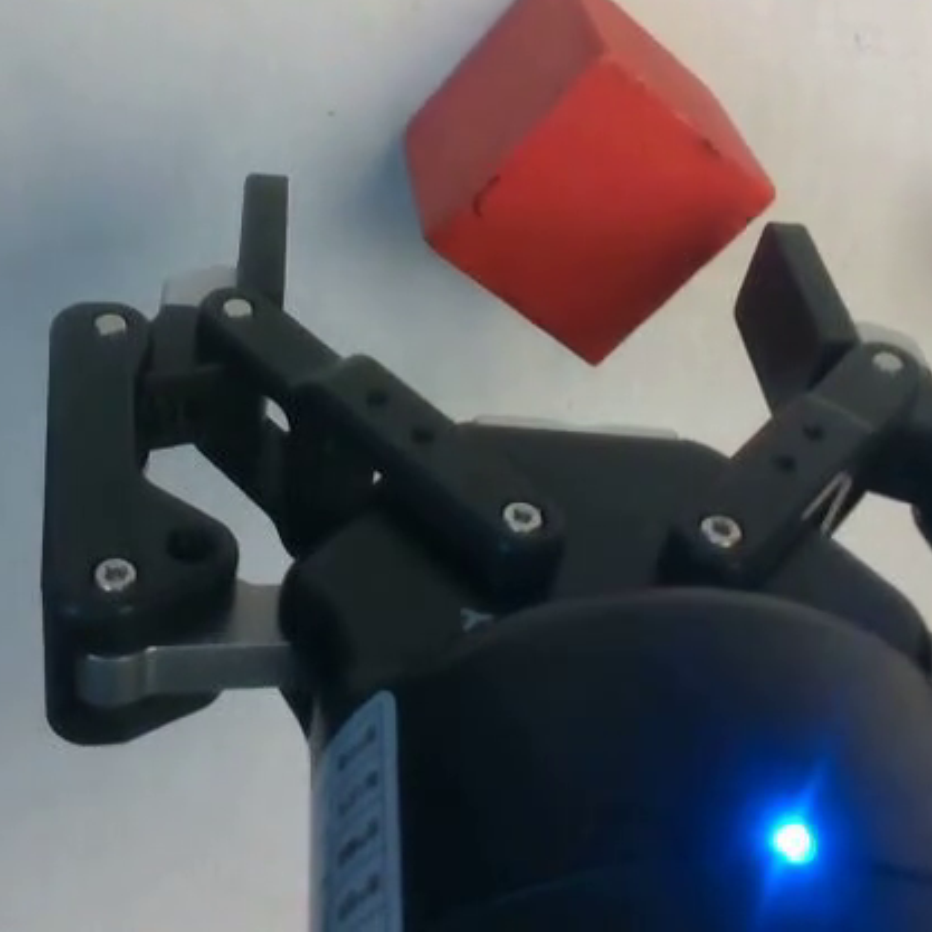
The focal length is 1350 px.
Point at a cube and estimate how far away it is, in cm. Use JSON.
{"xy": [582, 153], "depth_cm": 24.8}
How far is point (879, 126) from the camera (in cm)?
30.6
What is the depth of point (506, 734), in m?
0.11
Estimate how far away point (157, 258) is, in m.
0.32
